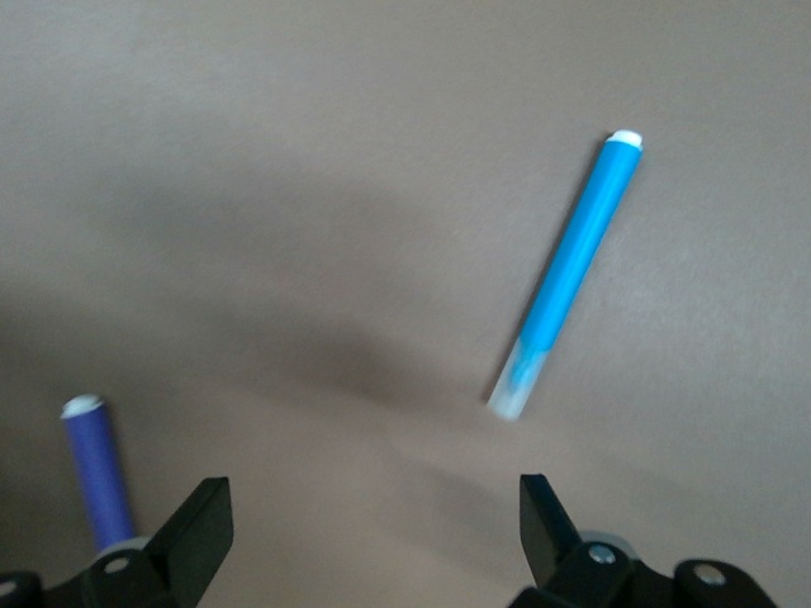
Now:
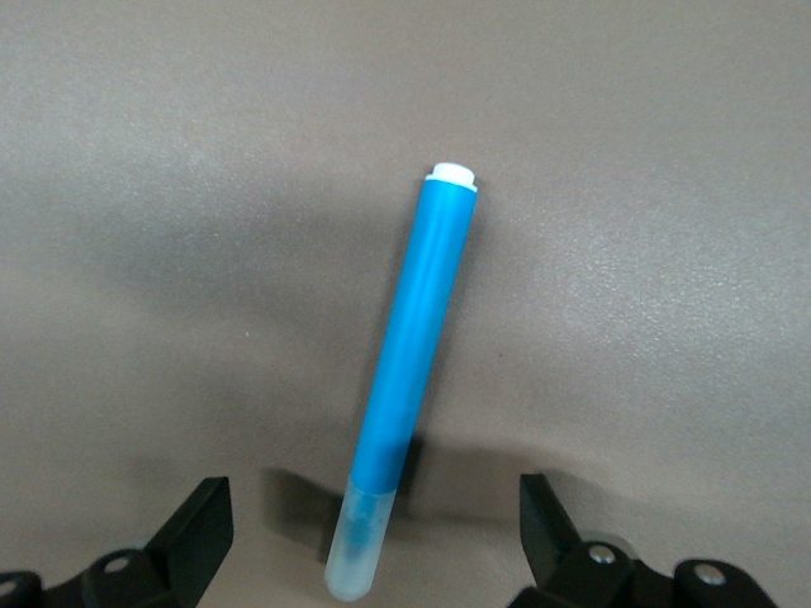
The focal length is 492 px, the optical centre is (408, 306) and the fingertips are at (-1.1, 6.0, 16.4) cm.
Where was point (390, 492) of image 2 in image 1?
[546, 352]
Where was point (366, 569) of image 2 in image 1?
[520, 402]
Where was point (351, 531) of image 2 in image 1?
[516, 374]
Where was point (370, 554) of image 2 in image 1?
[524, 392]
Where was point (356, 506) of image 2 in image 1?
[523, 357]
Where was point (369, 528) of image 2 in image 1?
[526, 375]
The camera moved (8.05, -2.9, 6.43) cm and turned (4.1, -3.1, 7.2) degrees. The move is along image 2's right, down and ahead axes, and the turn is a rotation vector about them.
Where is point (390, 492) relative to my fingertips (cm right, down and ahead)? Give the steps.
Same point in image 1: (546, 352)
Lens distortion: small
With the camera's turn undone = (546, 352) rotated by (-4.1, 3.1, -7.2) degrees = (583, 369)
Shift in x = 583 - 390 = 193 px
Pixels from centre = 583 - 408 = 175 px
Depth = (focal length * move right - pixels from centre * move ahead) / shift = (492 * 8.05 - 175 * 6.43) / 193 = (3960.6 - 1125.25) / 193 = 2835.35 / 193 = 14.7 cm
Right of the camera = (x - centre x) * depth / focal length = (390 - 408) * 14.7 / 492 = -0.5 cm
Down from the camera = (y - centre y) * depth / focal length = (492 - 306) * 14.7 / 492 = 5.6 cm
Offset = (right, down, depth) - fingertips = (-0.5, 5.6, 14.7) - (-1.1, 6.0, 16.4) = (0.6, -0.4, -1.7) cm
Between the fingers? yes
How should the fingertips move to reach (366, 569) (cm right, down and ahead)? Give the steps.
Same point in image 1: (520, 402)
Lens distortion: small
With the camera's turn undone = (520, 402) rotated by (-4.1, 3.1, -7.2) degrees = (564, 424)
Shift in x = 564 - 366 = 198 px
Pixels from centre = 564 - 408 = 156 px
Depth = (focal length * move right - pixels from centre * move ahead) / shift = (492 * 8.05 - 156 * 6.43) / 198 = (3960.6 - 1003.08) / 198 = 2957.52 / 198 = 14.9 cm
Right of the camera = (x - centre x) * depth / focal length = (366 - 408) * 14.9 / 492 = -1.3 cm
Down from the camera = (y - centre y) * depth / focal length = (569 - 306) * 14.9 / 492 = 8.0 cm
Offset = (right, down, depth) - fingertips = (-1.3, 8.0, 14.9) - (-1.1, 6.0, 16.4) = (-0.2, 2.0, -1.5) cm
Between the fingers? no
